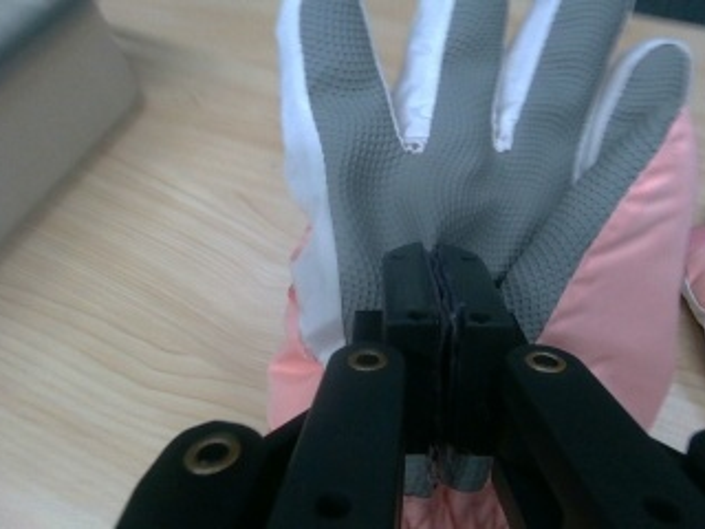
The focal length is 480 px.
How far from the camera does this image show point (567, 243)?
0.357 feet

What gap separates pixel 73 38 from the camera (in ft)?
0.894

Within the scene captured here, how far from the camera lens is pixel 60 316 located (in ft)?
0.857

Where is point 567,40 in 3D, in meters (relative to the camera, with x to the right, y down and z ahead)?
(0.066, -0.069, 0.143)

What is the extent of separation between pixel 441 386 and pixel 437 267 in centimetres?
3.1

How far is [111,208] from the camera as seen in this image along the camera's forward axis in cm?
29.6

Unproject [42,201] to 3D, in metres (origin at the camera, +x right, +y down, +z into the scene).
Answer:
(-0.185, -0.038, 0.297)

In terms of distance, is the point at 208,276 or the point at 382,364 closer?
the point at 382,364

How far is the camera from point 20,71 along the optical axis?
253mm

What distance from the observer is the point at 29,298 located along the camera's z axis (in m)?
0.269

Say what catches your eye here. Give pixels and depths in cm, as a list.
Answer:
- grey-palmed pink glove (487, 166): 13.5 cm

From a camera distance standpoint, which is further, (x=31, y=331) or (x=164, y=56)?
(x=164, y=56)

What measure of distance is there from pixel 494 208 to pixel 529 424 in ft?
0.261

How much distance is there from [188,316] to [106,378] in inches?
1.85

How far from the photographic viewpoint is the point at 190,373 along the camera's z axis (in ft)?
0.776

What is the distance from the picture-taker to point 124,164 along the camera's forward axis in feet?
1.027

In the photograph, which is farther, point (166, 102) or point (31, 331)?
point (166, 102)

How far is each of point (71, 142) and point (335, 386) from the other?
0.299 metres
